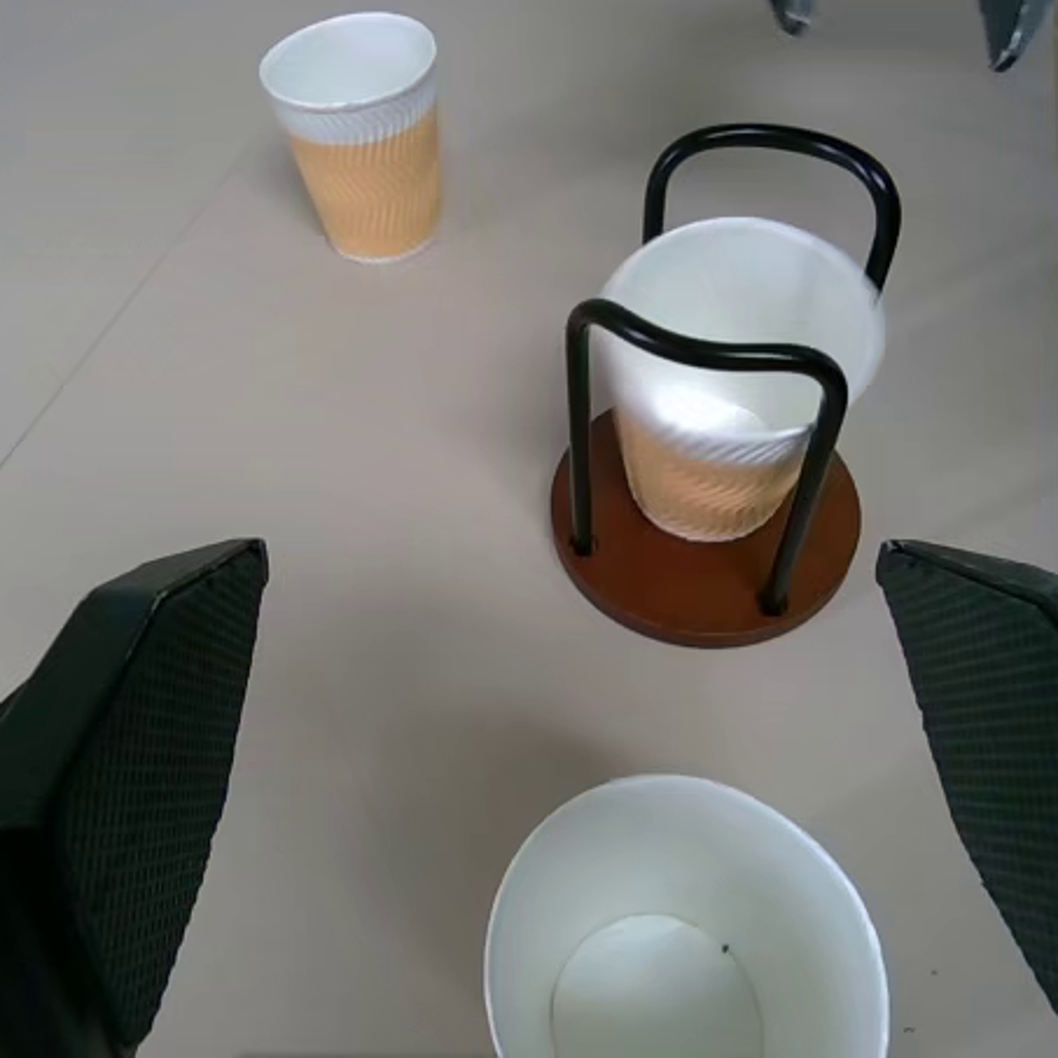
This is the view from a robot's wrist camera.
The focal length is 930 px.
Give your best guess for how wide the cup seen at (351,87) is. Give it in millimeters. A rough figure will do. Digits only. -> 62
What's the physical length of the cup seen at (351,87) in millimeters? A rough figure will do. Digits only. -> 101
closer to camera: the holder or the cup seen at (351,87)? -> holder
